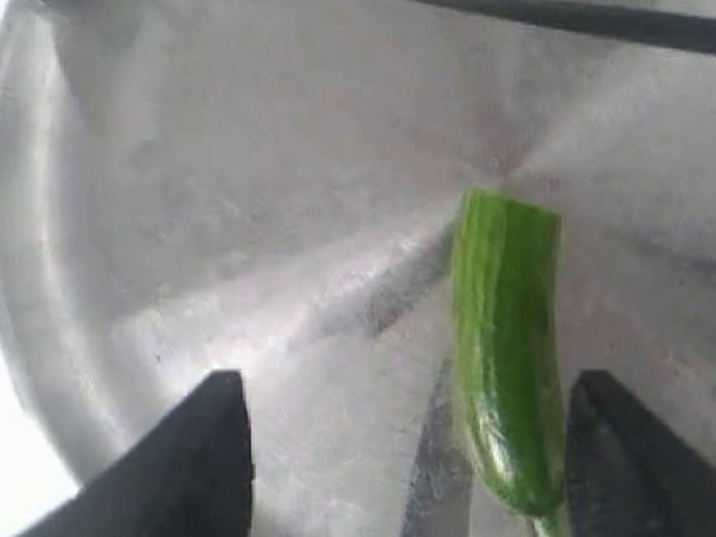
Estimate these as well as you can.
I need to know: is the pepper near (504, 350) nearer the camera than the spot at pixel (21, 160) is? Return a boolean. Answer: True
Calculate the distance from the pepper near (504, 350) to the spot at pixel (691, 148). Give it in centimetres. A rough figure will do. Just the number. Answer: 9
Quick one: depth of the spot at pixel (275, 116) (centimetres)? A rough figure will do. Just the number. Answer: 23
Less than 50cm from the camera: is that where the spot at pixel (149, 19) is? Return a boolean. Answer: True
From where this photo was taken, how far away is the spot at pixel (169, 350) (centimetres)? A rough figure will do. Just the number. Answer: 22
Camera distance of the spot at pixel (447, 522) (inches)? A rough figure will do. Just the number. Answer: 9
